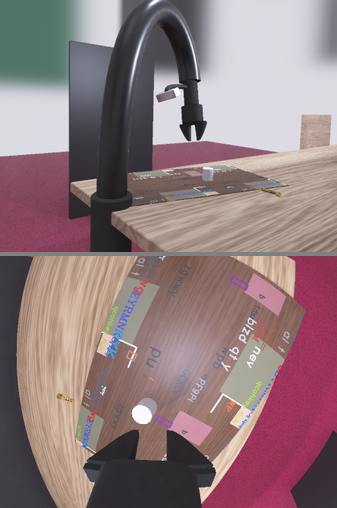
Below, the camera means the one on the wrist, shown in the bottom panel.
Relative to the gripper, the bolt is on the left.
Along where the gripper points, the separation between its tips and the cylinder is 8.3 centimetres.
The sideways correction needed to align the end effector with the cylinder is 1.8 centimetres to the left.
Along the camera's viewing axis, the bolt is 29.8 centimetres out.
